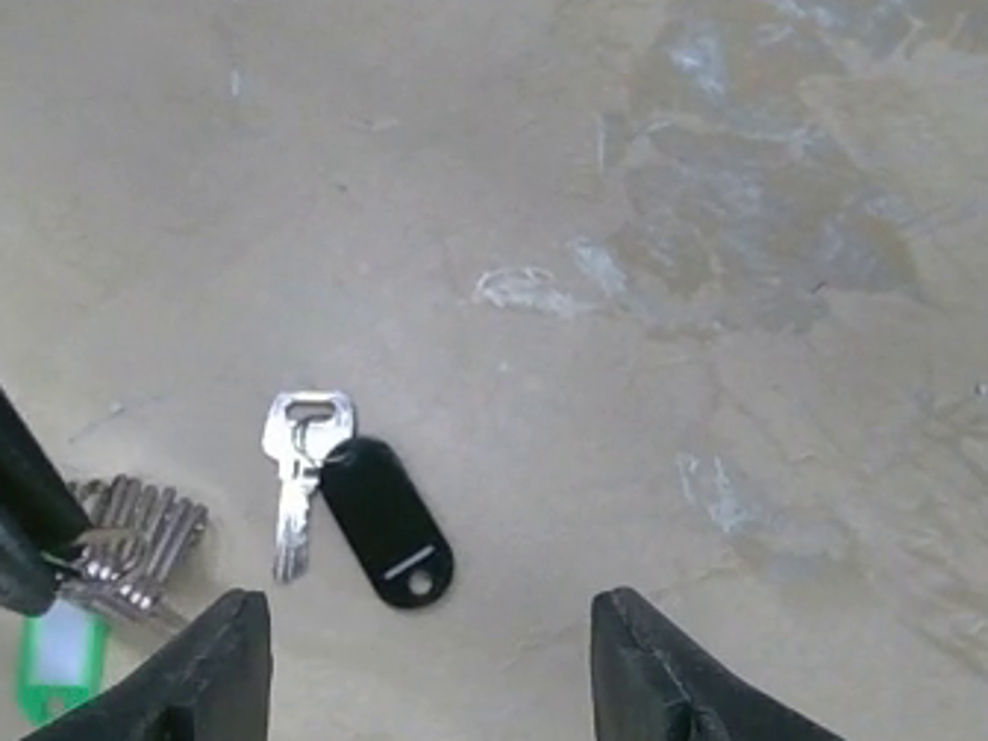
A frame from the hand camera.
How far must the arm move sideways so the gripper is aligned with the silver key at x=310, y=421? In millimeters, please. 33 mm to the left.
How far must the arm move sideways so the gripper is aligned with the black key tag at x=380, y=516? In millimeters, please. 13 mm to the left.
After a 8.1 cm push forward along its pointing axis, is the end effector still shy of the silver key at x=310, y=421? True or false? True.
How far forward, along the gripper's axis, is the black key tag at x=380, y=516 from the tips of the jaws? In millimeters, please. 100 mm.
